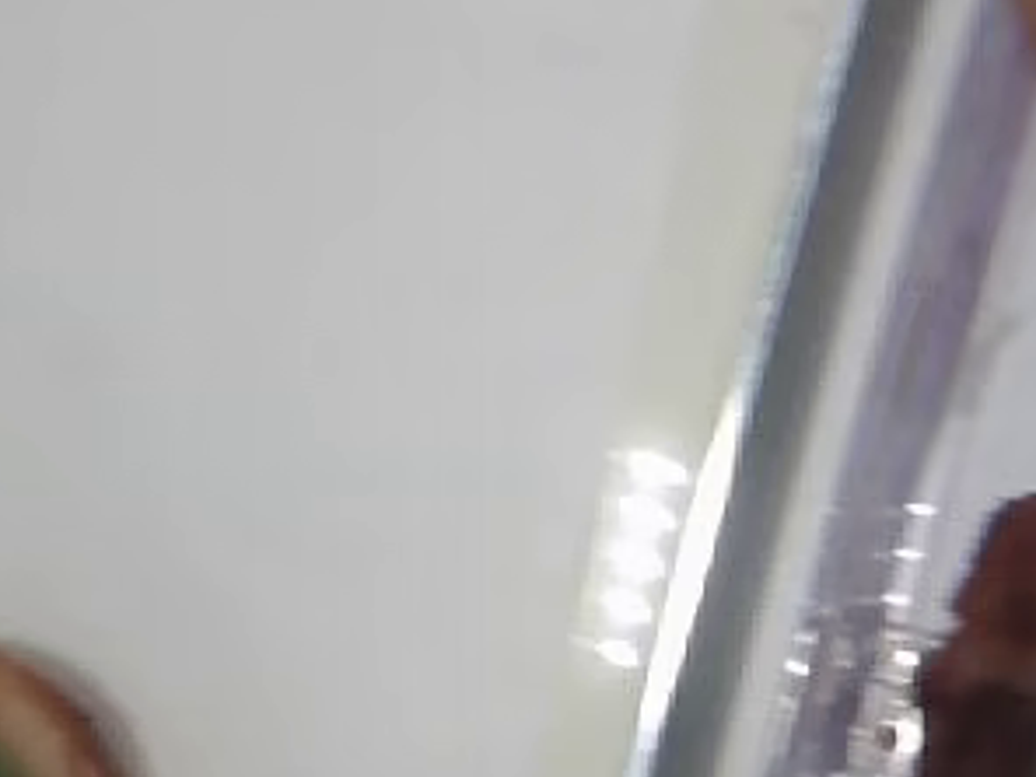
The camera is 12 in above the table.
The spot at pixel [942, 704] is 4 in above the table.
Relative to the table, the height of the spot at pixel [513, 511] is 0 in.
